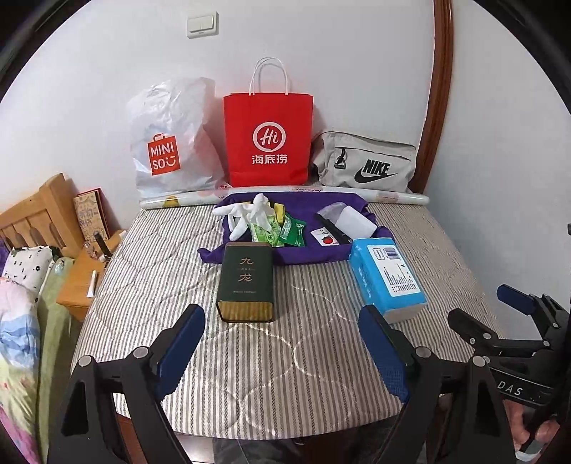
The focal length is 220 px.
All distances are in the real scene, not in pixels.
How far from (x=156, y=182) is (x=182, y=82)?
10.67 inches

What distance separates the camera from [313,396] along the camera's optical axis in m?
0.244

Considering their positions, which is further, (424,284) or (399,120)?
(399,120)

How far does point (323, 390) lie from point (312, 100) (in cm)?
61.1

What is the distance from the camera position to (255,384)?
255mm

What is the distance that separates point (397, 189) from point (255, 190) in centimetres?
43.6

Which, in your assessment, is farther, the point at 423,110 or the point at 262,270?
the point at 423,110

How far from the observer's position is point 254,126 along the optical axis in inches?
19.58

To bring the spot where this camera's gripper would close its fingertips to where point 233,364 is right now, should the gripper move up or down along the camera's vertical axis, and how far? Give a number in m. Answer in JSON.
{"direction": "down", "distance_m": 0.131}

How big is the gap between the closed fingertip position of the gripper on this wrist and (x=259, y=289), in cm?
17.1

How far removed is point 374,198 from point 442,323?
1.301 feet

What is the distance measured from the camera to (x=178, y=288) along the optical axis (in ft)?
1.195

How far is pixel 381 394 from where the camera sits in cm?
24.0

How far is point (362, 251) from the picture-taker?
367 mm

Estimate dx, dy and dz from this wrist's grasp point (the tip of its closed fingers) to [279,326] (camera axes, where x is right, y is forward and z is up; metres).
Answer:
(-0.003, 0.192, -0.087)

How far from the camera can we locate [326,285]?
38.6 cm

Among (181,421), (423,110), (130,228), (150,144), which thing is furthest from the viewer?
(423,110)

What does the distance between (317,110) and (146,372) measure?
725 millimetres

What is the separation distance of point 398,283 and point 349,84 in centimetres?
60.8

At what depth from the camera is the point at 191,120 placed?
43.2 centimetres

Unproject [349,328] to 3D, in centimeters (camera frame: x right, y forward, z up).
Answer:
(10.7, 32.0, -12.9)

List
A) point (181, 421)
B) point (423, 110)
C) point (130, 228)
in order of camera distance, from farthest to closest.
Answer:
point (423, 110) → point (130, 228) → point (181, 421)

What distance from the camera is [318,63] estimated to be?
1.551 feet

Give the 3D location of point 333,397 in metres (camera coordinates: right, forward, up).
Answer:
(0.070, 0.242, -0.204)

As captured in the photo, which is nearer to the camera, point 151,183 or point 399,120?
point 151,183

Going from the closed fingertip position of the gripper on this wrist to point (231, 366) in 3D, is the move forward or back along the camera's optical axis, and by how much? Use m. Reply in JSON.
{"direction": "forward", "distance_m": 0.142}

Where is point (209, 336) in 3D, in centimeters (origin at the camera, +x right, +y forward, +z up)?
(-11.0, 30.2, -13.4)
